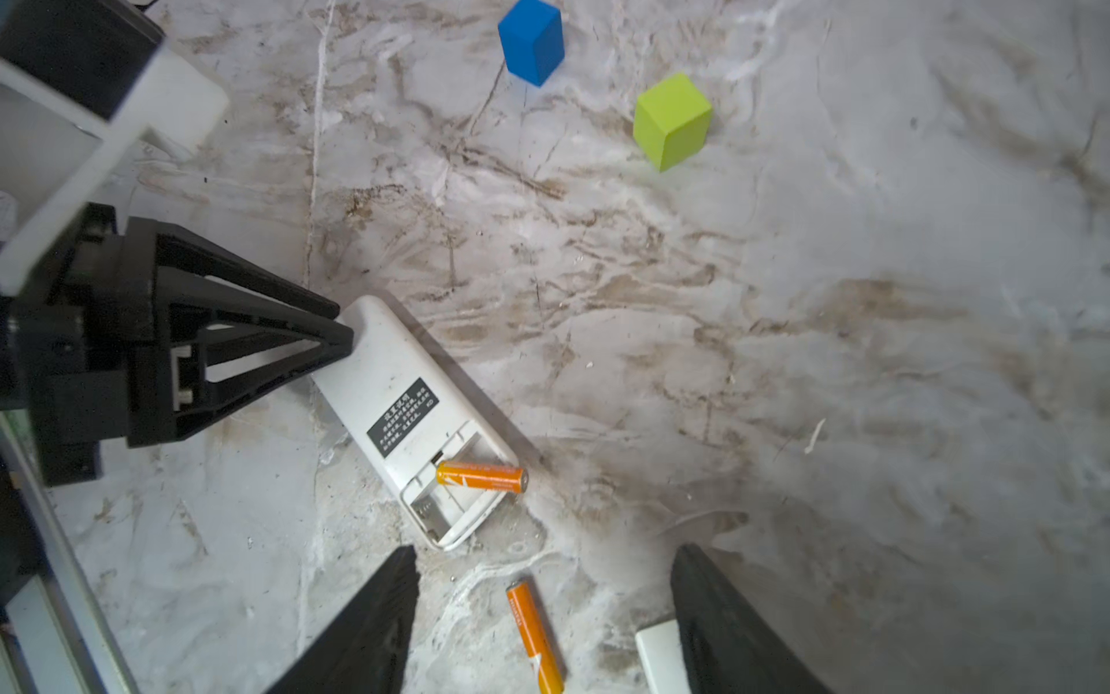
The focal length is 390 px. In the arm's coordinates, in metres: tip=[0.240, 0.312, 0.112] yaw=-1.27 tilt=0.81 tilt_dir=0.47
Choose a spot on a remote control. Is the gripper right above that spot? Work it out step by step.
Remote control: at (396, 384)
Spot straight below the gripper: (578, 526)
Gap right in the image ≈ -0.090 m
Gap up in the image ≈ 0.064 m
Image right, in the arm's axes = (cos(yaw), sin(yaw)) = (cos(-1.27), sin(-1.27)) = (0.296, -0.955)
Image up, in the arm's axes = (-sin(yaw), cos(yaw)) = (0.955, 0.296)
Move = gap right × image right + gap up × image up = -0.090 × (0.296, -0.955) + 0.064 × (0.955, 0.296) = (0.034, 0.105) m
Target = tip + move = (0.240, 0.312) + (0.034, 0.105) = (0.274, 0.417) m
Distance to move = √(0.034² + 0.105²) = 0.110 m
Lined up (within 0.02 m)? 0.110 ≥ 0.02, so no
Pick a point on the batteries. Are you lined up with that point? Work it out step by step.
Batteries: at (480, 476)
Spot straight below the gripper: (578, 526)
Gap right in the image ≈ -0.043 m
Gap up in the image ≈ 0.022 m
Image right, in the arm's axes = (cos(yaw), sin(yaw)) = (cos(-1.27), sin(-1.27)) = (0.296, -0.955)
Image up, in the arm's axes = (-sin(yaw), cos(yaw)) = (0.955, 0.296)
Move = gap right × image right + gap up × image up = -0.043 × (0.296, -0.955) + 0.022 × (0.955, 0.296) = (0.008, 0.048) m
Target = tip + move = (0.240, 0.312) + (0.008, 0.048) = (0.248, 0.360) m
Distance to move = √(0.008² + 0.048²) = 0.049 m
Lined up (within 0.02 m)? 0.049 ≥ 0.02, so no
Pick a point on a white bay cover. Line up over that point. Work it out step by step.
White bay cover: at (660, 660)
Spot straight below the gripper: (578, 526)
Gap right in the image ≈ 0.033 m
Gap up in the image ≈ -0.049 m
Image right, in the arm's axes = (cos(yaw), sin(yaw)) = (cos(-1.27), sin(-1.27)) = (0.296, -0.955)
Image up, in the arm's axes = (-sin(yaw), cos(yaw)) = (0.955, 0.296)
Move = gap right × image right + gap up × image up = 0.033 × (0.296, -0.955) + (-0.049) × (0.955, 0.296) = (-0.037, -0.046) m
Target = tip + move = (0.240, 0.312) + (-0.037, -0.046) = (0.203, 0.266) m
Distance to move = √((-0.037)² + (-0.046)²) = 0.059 m
Lined up before moving (within 0.02 m)? 0.059 ≥ 0.02, so no
